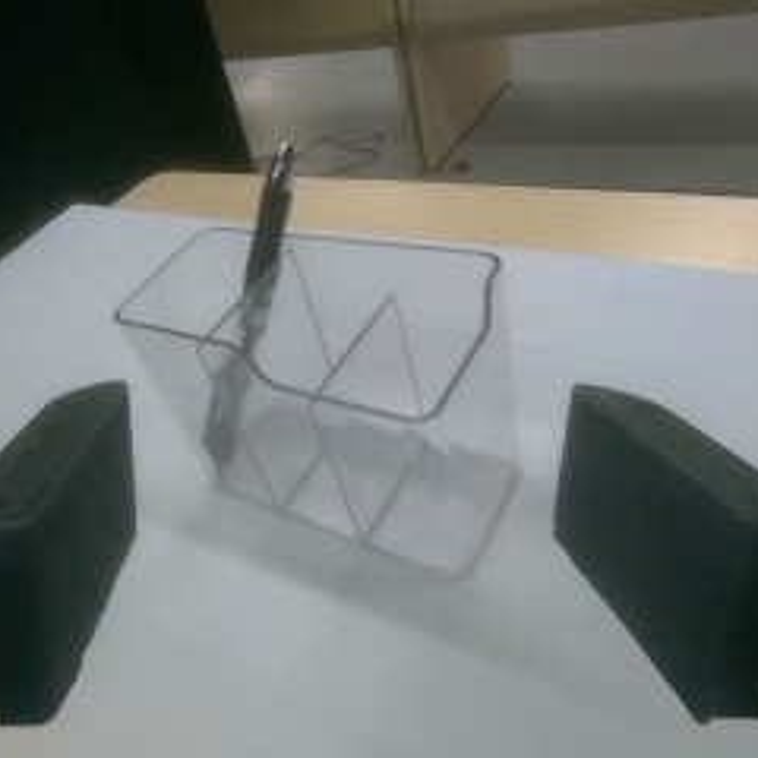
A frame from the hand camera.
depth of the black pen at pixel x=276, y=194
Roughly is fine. 0.25 m
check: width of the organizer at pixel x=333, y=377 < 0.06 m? no
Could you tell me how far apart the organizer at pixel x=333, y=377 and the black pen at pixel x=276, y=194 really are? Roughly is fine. 0.07 m
